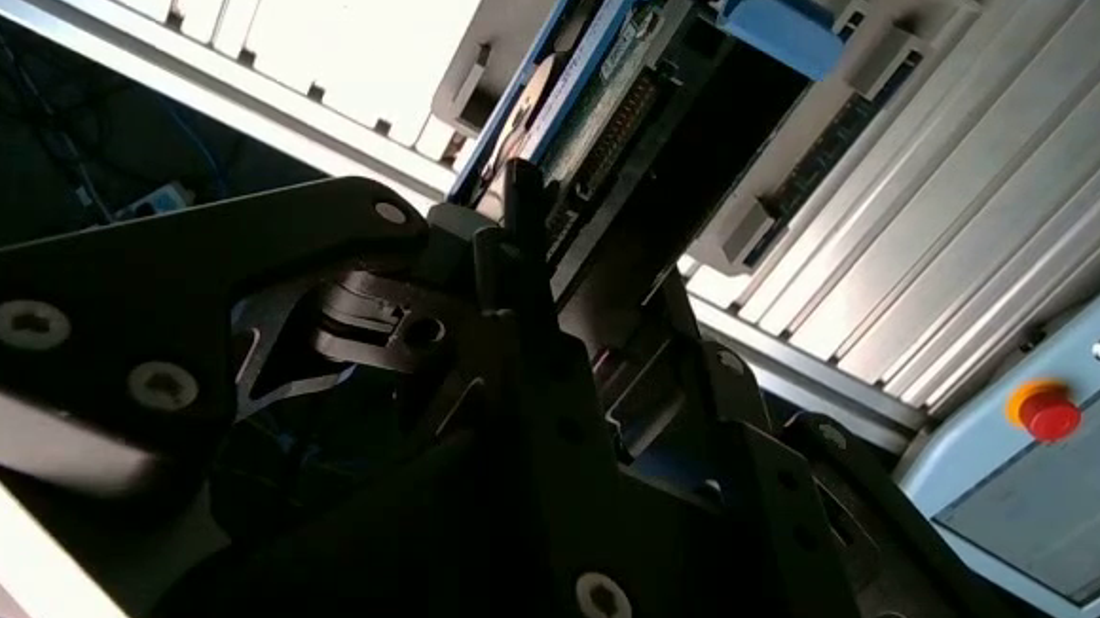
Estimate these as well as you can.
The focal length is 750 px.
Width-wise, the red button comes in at 3.0 centimeters.
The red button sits 43.6 centimeters from the camera.
